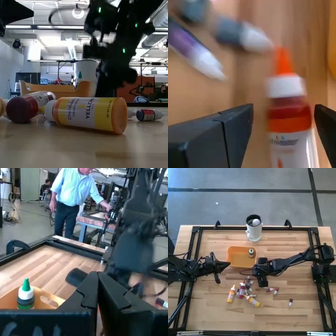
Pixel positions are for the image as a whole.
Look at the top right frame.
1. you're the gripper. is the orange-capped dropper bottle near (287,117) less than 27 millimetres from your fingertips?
yes
